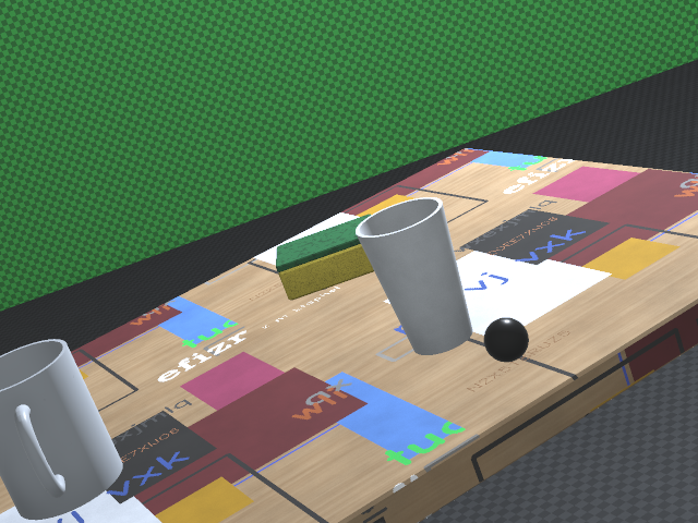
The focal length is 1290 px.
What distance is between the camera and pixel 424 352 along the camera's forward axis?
0.94 m

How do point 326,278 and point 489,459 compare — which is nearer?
point 489,459

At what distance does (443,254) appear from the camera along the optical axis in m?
0.91

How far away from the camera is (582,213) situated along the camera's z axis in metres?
1.10

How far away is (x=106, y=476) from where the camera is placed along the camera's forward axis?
92.1cm

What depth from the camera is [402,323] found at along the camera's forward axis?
3.076 feet

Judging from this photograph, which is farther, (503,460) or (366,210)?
(366,210)

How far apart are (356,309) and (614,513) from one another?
44.98 inches

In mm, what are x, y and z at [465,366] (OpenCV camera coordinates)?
(81, 73, 900)

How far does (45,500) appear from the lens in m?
0.90

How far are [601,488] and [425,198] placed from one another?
1.33 metres

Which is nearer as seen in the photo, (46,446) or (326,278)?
(46,446)

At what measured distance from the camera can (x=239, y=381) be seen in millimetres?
1018

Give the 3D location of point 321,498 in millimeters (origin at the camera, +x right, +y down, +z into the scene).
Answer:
(-17, 146, 798)

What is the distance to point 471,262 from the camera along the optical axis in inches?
42.61

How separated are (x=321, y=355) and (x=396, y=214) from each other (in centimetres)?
13.4

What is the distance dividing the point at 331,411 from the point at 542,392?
0.16 meters
